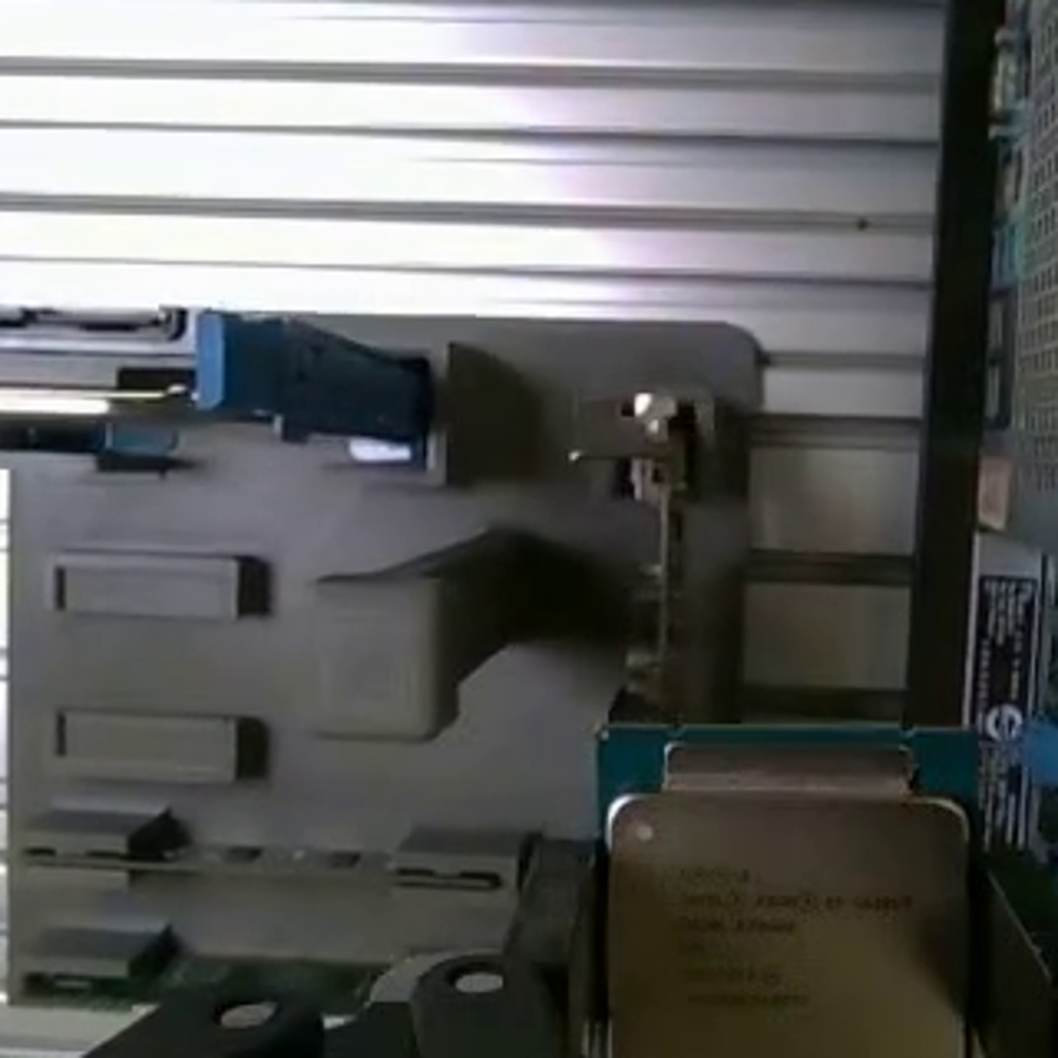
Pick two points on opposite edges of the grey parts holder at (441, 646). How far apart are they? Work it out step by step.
True span ≈ 21.2 cm
Edges: (10, 656), (738, 670)
Span in the image = √((738 − 10)² + (670 − 656)²) = 728 px
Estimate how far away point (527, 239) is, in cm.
37.4
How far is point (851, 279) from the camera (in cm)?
37.0
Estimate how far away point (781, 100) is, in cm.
36.7
